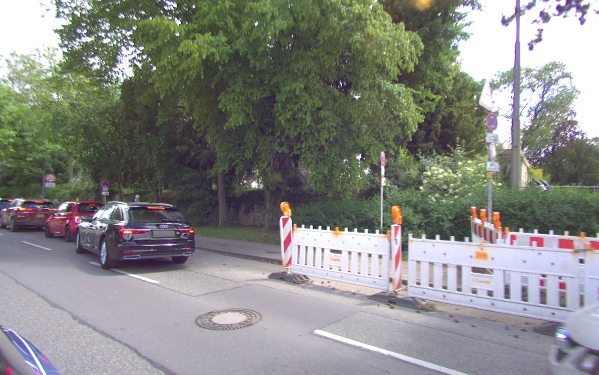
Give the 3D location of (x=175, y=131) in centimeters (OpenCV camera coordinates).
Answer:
(-732, -322, 1991)

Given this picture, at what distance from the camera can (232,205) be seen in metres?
20.1

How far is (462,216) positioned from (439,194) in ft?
4.98

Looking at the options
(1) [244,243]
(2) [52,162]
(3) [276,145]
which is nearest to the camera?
(1) [244,243]

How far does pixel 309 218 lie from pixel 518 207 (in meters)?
6.00

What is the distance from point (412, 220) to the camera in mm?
9651

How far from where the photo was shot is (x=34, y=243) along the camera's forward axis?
1129cm

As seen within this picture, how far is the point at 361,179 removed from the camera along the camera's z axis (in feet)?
40.1

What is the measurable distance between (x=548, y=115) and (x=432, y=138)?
160ft

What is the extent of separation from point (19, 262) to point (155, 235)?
3.75 meters

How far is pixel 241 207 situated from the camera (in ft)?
64.4

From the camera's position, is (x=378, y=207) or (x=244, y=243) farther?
(x=244, y=243)

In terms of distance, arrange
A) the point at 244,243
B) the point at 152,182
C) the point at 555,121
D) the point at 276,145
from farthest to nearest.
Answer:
the point at 555,121
the point at 152,182
the point at 276,145
the point at 244,243

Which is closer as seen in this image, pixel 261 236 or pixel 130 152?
pixel 261 236

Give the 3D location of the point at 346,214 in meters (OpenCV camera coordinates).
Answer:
(1.57, 0.88, 11.36)

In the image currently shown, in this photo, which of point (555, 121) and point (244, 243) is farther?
point (555, 121)

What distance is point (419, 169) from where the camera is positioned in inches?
578

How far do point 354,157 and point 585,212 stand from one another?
7.74 meters

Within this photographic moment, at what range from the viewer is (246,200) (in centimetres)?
1932

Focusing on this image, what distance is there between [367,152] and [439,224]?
17.9 ft

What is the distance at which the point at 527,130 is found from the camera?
6387cm

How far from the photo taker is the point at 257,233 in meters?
15.9

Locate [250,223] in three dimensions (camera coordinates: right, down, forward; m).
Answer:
(-2.78, 1.99, 19.11)
